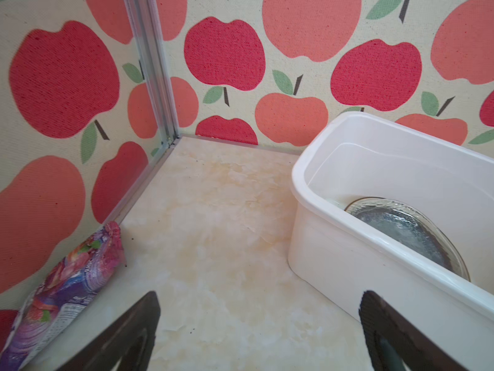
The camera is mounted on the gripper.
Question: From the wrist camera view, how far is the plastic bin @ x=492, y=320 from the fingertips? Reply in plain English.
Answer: Distance is 17.7 cm.

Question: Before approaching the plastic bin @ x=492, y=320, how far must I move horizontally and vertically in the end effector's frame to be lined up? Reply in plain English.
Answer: You'd move 16.4 cm right and 6.0 cm down.

